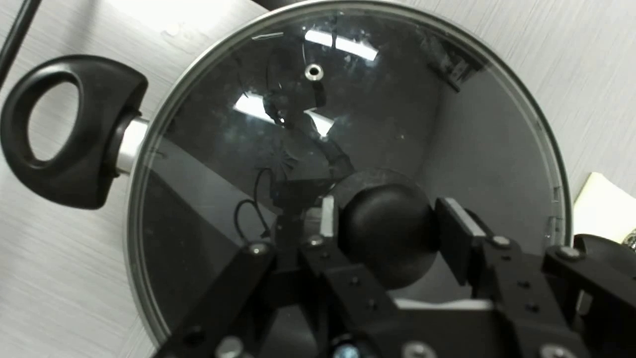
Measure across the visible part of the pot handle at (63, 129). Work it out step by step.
Actual span ≈ 8.0 cm
Endpoints: (39, 195), (92, 55)
Span in the image = √((92 - 39)² + (195 - 55)²) = 150 px
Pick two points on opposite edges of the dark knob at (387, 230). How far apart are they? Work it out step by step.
Actual span ≈ 4.5 cm
Endpoints: (379, 187), (398, 288)
Span in the image = √((398 - 379)² + (288 - 187)²) = 103 px
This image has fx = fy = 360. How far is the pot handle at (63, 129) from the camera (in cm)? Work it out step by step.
Distance = focal length × actual span / span in the image = 360 × 8.0 / 150 = 19.2 cm
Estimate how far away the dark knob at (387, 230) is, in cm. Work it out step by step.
Distance = focal length × actual span / span in the image = 360 × 4.5 / 103 = 15.7 cm
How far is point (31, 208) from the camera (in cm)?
28.7
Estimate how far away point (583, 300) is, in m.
0.116
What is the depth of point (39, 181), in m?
0.191
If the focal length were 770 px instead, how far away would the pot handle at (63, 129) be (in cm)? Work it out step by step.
Distance = focal length × actual span / span in the image = 770 × 8.0 / 150 = 41.1 cm
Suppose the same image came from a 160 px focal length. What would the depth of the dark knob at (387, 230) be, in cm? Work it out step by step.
Distance = focal length × actual span / span in the image = 160 × 4.5 / 103 = 7.0 cm
